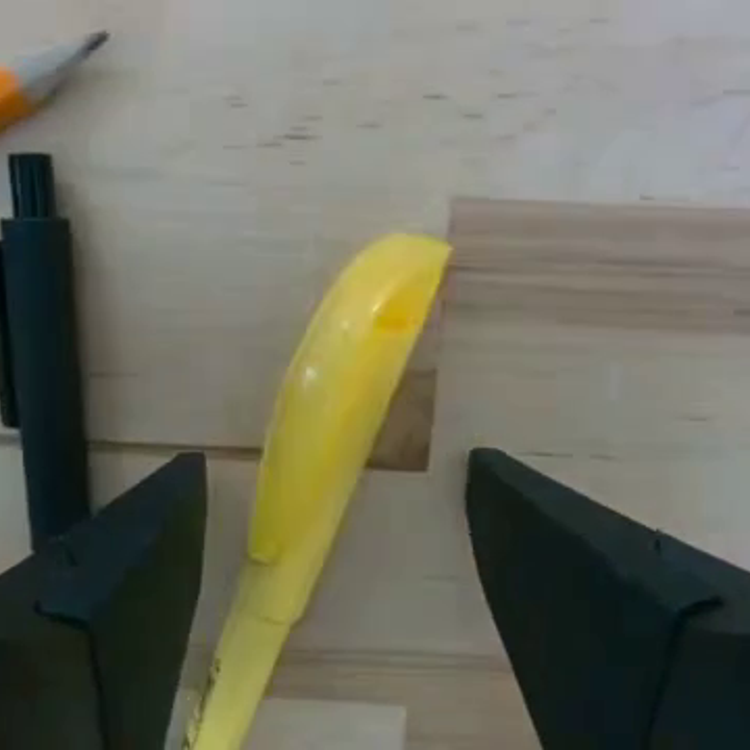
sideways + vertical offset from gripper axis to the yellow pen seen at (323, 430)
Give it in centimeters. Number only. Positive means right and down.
(-0.6, -1.5)

